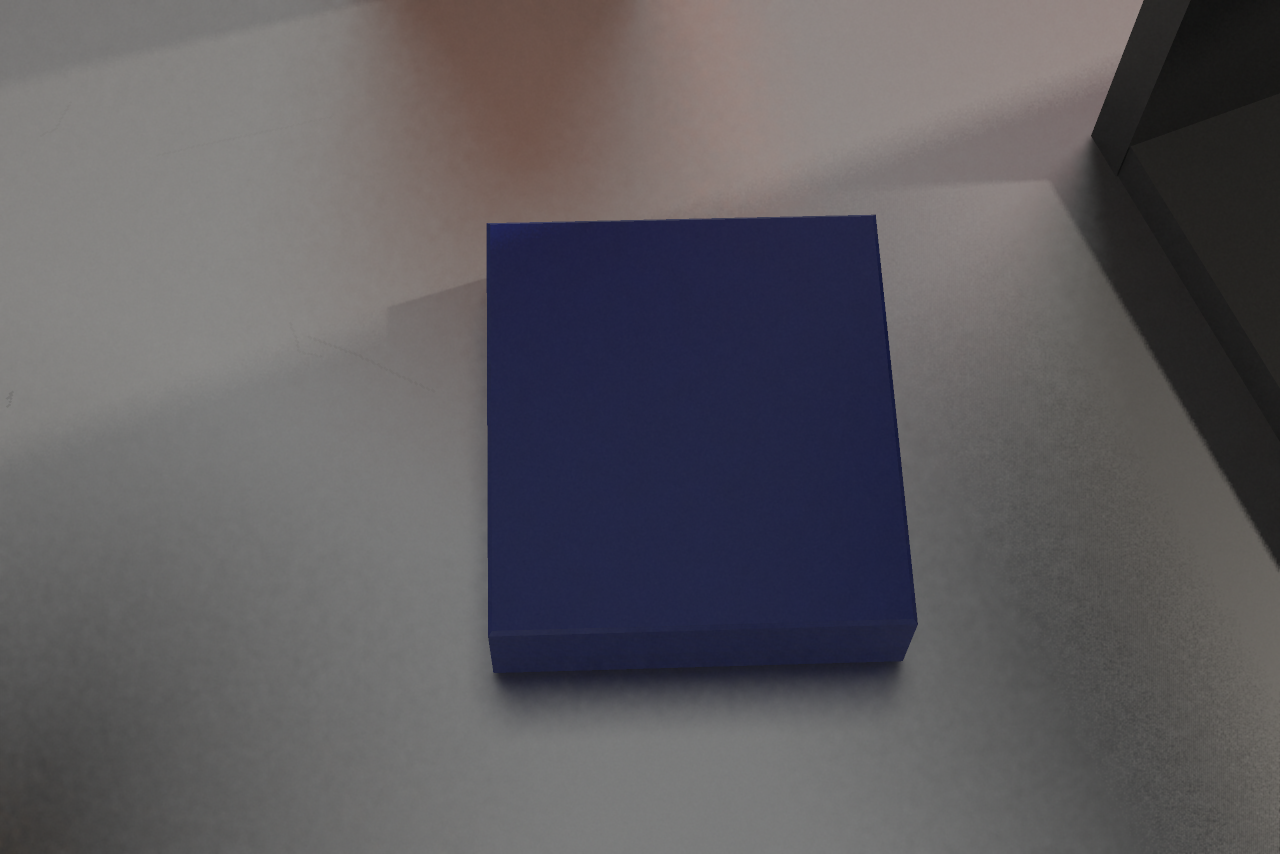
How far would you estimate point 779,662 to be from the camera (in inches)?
15.09

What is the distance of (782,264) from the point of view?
0.399 metres

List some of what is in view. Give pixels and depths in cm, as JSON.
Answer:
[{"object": "box", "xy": [692, 446], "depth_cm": 38.1}]

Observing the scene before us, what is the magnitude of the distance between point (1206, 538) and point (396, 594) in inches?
6.33

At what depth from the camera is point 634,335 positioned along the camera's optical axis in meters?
0.391

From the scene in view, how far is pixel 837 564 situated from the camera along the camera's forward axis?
0.371 m

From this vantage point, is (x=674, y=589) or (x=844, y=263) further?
(x=844, y=263)

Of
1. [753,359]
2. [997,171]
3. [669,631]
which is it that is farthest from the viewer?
[997,171]

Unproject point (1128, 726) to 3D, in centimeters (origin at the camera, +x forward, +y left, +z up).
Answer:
(38.1, -9.3, -5.7)

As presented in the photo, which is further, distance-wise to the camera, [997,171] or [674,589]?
[997,171]

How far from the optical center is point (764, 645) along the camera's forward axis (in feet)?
1.227

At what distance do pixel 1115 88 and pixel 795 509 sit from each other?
12.1 centimetres

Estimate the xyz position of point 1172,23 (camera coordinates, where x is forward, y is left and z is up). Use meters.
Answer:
(0.390, -0.104, 0.079)

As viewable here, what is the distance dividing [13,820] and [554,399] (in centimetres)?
12.7

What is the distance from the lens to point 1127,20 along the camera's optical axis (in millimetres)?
454

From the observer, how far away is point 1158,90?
40.8 centimetres

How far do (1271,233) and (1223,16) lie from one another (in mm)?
50

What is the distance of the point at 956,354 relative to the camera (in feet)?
1.363
